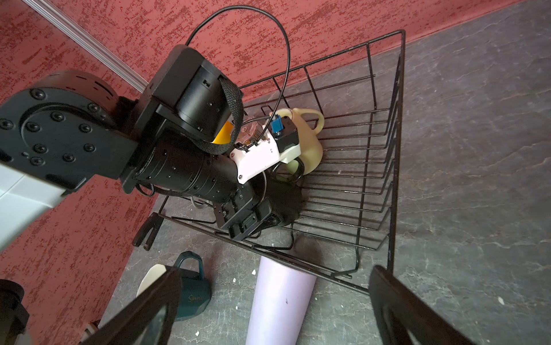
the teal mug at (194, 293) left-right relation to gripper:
left
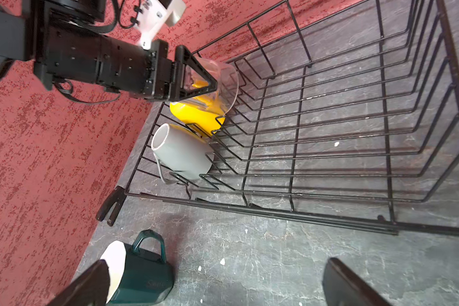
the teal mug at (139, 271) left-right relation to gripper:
left
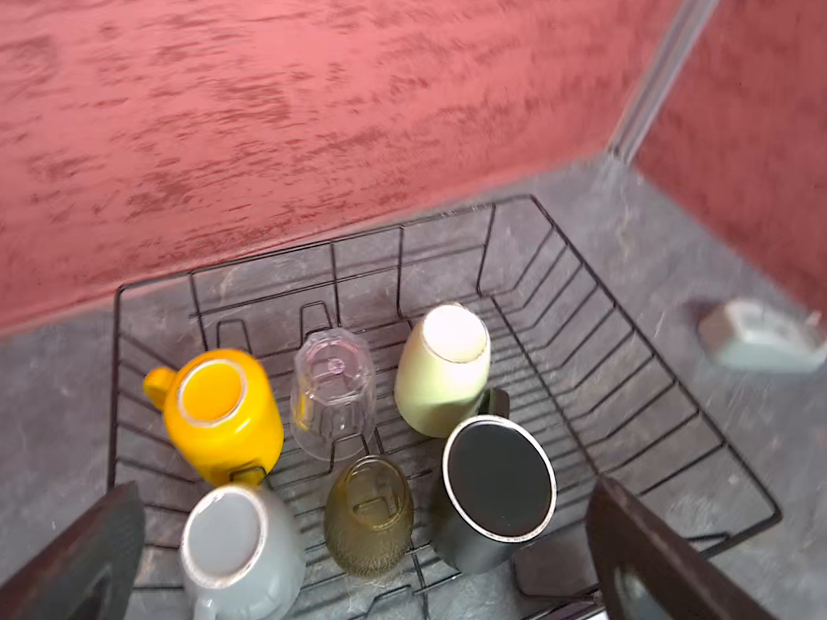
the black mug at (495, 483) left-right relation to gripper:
right
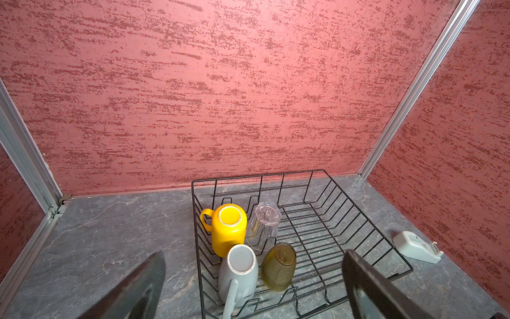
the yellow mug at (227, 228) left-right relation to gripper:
left
